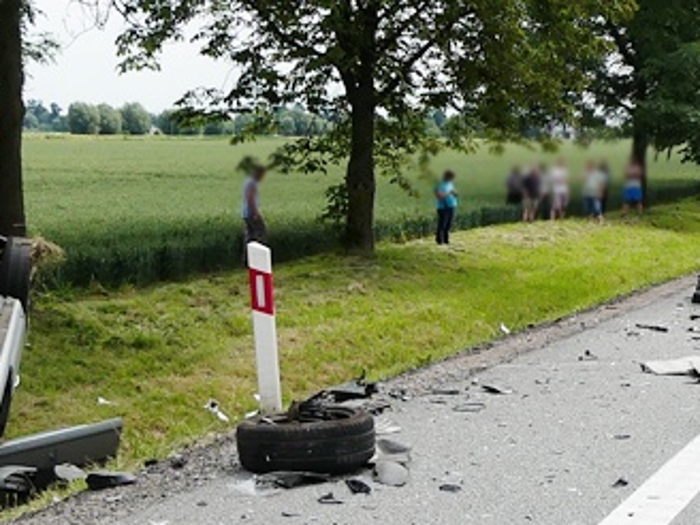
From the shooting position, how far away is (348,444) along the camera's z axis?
668 centimetres

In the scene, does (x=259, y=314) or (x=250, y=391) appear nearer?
(x=259, y=314)

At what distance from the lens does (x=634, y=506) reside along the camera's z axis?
5.85 m

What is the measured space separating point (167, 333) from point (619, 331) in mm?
4264

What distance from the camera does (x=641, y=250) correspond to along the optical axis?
70.9 feet

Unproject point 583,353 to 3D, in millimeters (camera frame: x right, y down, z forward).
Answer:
(1889, 731, 10966)

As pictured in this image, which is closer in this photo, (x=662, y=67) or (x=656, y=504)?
(x=656, y=504)

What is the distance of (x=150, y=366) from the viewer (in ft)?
40.5

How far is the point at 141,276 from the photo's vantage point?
16.0m

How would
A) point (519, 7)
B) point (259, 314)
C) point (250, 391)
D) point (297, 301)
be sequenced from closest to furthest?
1. point (259, 314)
2. point (250, 391)
3. point (297, 301)
4. point (519, 7)

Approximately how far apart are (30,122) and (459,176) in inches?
207

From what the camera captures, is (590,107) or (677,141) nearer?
(590,107)

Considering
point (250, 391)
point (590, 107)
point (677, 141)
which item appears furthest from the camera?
point (677, 141)

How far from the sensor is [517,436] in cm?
758

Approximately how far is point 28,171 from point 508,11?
24.2m

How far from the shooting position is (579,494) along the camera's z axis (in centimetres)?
612

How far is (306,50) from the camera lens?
18642 millimetres

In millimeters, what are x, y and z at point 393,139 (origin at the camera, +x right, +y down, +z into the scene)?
(650, -1769, 19962)

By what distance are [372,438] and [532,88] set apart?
41.1ft

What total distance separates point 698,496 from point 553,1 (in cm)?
1286

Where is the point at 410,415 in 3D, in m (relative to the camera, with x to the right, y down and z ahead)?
(0.38, 0.93, 8.38)

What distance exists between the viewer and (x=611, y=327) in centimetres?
1267

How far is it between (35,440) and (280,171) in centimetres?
1159
